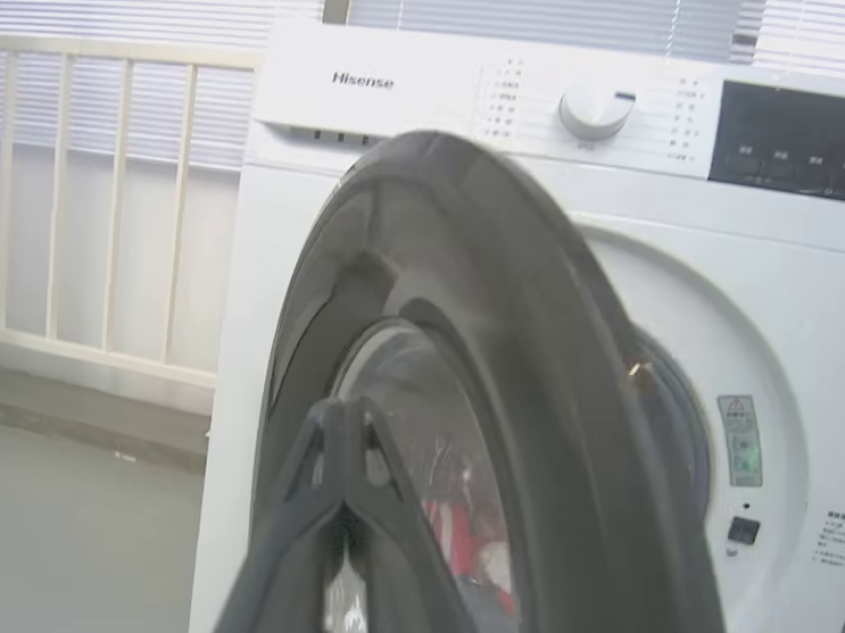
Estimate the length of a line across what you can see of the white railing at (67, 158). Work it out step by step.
True span ≈ 68.7 cm
Opposite edges: (55, 355), (76, 38)
Span in the image = √((76 − 55)² + (355 − 38)²) = 318 px
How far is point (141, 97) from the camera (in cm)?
115.1
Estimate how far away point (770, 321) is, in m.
0.412
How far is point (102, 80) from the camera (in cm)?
115.4
